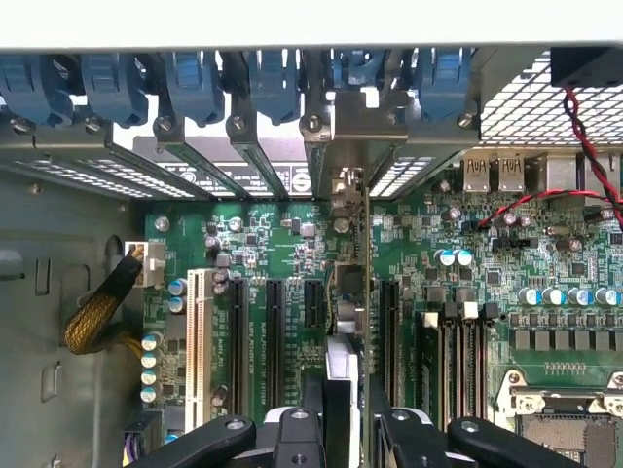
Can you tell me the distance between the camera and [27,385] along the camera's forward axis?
0.14 metres

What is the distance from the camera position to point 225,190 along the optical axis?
190 millimetres

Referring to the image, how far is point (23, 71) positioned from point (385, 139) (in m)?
0.09

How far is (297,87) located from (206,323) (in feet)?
0.48

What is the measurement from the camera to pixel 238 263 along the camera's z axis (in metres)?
0.21

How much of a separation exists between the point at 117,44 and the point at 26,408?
0.471 feet

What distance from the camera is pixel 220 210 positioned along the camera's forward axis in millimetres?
215

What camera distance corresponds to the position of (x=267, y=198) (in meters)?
0.21

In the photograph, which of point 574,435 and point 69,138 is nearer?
point 69,138

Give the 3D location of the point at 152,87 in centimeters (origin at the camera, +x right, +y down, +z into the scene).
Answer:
(-4.2, -4.0, 10.1)

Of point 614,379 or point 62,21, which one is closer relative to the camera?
point 62,21

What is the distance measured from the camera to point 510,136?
0.16 m

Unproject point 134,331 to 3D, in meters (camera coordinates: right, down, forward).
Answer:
(-0.097, 0.051, 0.209)

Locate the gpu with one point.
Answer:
(348,323)

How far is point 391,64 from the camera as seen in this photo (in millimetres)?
99

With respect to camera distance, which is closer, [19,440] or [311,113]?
[311,113]

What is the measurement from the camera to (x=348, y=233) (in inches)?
8.39

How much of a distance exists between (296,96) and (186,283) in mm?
146
